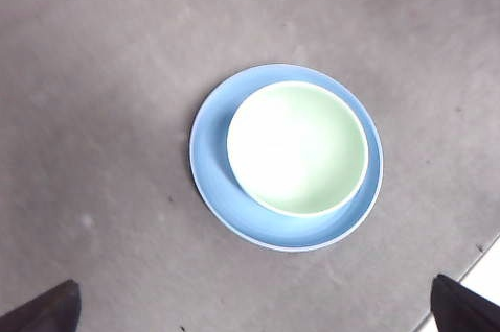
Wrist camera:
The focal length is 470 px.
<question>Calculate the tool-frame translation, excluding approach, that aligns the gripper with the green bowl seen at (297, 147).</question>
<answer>Right: 1.6 in; down: 3.0 in.</answer>
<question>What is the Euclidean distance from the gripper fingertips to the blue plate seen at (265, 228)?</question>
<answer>About 13.8 in.</answer>
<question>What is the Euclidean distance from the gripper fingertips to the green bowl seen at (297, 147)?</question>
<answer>About 15.3 in.</answer>
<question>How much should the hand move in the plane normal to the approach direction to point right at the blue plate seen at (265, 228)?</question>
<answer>Right: 0.2 in; down: 5.6 in.</answer>
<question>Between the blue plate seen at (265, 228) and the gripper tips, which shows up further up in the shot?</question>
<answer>The blue plate seen at (265, 228).</answer>
